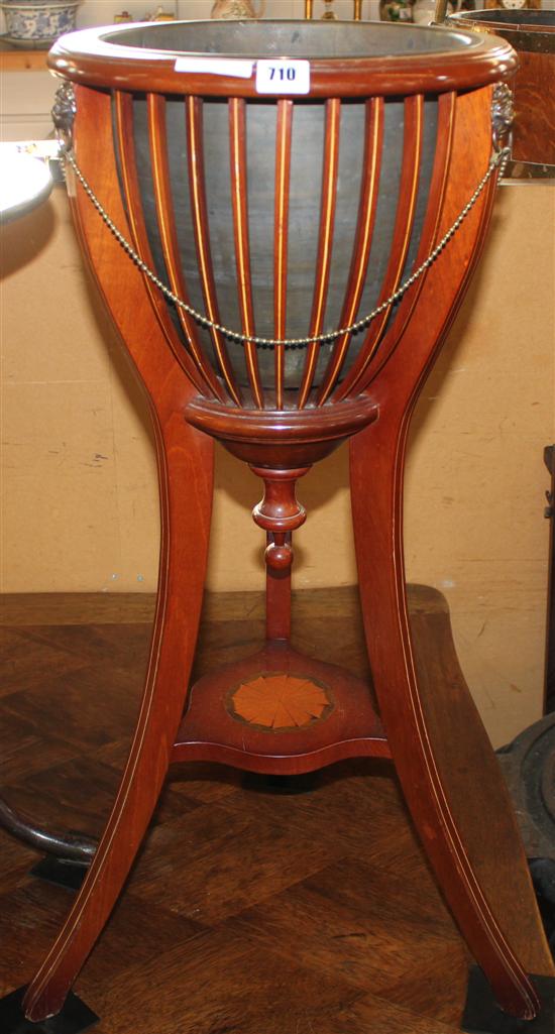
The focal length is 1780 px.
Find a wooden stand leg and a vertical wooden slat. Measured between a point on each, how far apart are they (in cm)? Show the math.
Wooden stand leg: at (147, 726), depth ≈ 155.9 cm
Vertical wooden slat: at (244, 240), depth ≈ 137.1 cm
Difference in the image plane ≈ 40.7 cm
Depth difference = 155.9 − 137.1 = 18.8 cm
Straight-line distance = √(difference in the image plane² + depth difference²) = √(40.7² + 18.8²) = 44.8 cm
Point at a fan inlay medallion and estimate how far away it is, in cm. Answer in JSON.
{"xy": [281, 702], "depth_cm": 173.7}
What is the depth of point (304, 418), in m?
1.47
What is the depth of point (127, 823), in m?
1.56
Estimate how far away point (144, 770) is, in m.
1.56
